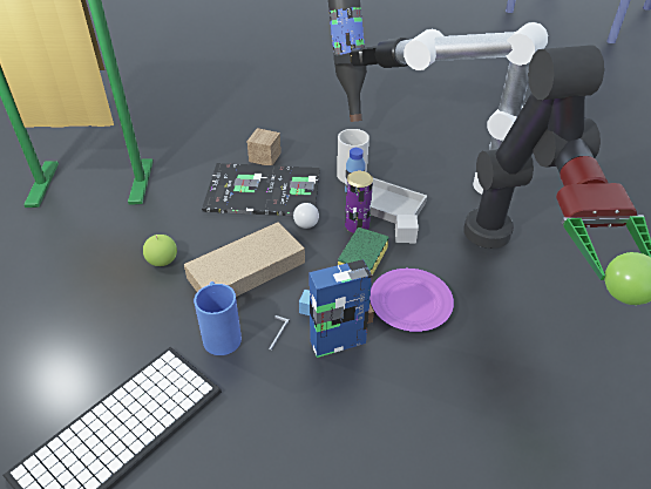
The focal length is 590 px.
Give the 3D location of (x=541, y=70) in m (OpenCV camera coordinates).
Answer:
(0.331, -0.267, 0.897)

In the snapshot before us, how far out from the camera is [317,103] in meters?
1.654

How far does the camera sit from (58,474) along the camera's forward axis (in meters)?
0.864

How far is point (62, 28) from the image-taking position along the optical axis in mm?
1113

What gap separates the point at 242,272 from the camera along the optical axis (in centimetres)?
112.3

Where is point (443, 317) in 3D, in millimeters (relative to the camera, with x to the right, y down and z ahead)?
(218, 134, 1081)

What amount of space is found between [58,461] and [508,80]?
41.22 inches

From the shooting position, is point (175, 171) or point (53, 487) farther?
point (175, 171)

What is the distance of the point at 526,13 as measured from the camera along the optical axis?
2136 mm

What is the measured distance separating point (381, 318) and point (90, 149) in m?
0.876

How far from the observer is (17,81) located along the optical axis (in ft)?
3.865

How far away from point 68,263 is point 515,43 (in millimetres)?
975

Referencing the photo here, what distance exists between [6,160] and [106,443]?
2.829 feet

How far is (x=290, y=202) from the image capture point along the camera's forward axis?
1324 mm

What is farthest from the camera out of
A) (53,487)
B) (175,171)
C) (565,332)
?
(175,171)

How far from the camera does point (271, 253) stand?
3.805 feet

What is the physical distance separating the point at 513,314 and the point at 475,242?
0.193 metres

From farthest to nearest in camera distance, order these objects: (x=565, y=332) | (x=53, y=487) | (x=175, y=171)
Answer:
1. (x=175, y=171)
2. (x=565, y=332)
3. (x=53, y=487)

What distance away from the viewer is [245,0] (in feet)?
7.148

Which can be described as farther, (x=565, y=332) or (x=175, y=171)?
(x=175, y=171)

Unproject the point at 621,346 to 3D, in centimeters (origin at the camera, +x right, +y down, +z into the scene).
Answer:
(53.4, 18.4, 105.4)

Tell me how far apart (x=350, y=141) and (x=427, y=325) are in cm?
51.9

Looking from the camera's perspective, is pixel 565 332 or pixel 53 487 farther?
pixel 565 332
